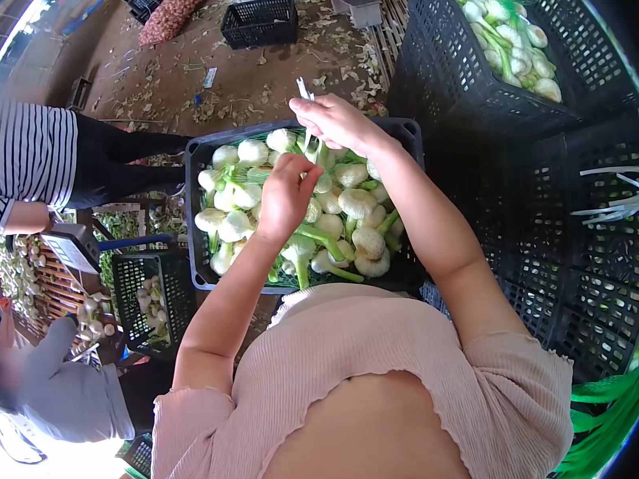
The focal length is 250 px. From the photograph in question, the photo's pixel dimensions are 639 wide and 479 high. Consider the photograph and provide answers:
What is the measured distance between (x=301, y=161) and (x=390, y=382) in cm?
27.1

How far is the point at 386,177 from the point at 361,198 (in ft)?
0.38

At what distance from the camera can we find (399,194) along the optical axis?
28.3 cm

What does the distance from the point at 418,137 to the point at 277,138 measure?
24.3cm

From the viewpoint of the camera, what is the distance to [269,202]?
30.5 centimetres

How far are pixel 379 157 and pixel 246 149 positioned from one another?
10.62 inches

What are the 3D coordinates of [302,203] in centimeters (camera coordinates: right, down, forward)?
(-2.1, -4.6, 31.2)

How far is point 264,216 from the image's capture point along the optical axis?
0.31 meters

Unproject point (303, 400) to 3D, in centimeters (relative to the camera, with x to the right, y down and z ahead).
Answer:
(-1.1, 13.4, 17.7)

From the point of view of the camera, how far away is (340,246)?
1.461ft

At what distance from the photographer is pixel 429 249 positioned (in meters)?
0.28

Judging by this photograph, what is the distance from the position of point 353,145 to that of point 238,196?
238 mm

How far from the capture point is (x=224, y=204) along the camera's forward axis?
0.42 metres

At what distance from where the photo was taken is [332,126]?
254 mm

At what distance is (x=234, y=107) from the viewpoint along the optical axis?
136.1 centimetres

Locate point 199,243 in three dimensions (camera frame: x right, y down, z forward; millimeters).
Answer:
(-235, 7, 453)

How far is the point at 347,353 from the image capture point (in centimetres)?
20.7
